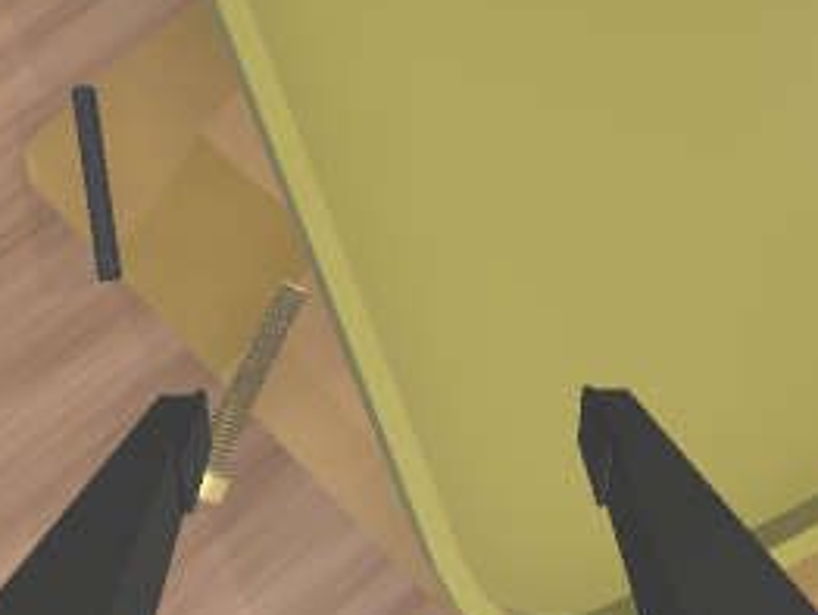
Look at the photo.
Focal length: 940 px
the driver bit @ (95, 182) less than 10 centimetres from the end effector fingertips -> nope
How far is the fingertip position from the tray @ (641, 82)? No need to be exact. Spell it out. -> eighteen centimetres
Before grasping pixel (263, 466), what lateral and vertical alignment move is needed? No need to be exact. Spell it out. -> left: four centimetres, then down: eight centimetres
